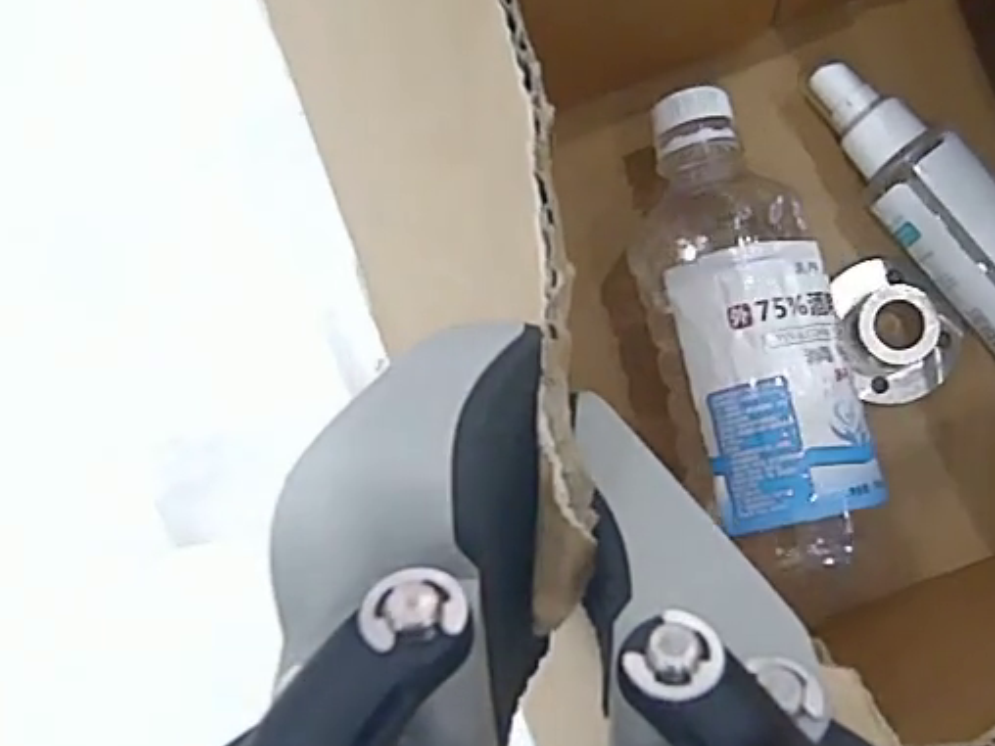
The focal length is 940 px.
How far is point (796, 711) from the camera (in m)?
0.090
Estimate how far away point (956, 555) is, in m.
0.360
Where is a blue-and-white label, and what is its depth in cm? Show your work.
Position in the image: (774, 396)
Endpoints: (735, 250), (806, 521)
Size in the image = √((806 − 735)² + (521 − 250)²) = 280 px
Physical size ≈ 9.3 cm
Depth = focal length × physical size ÷ size in the image = 940 × 9.3 ÷ 280 = 31.2 cm
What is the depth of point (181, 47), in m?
0.403
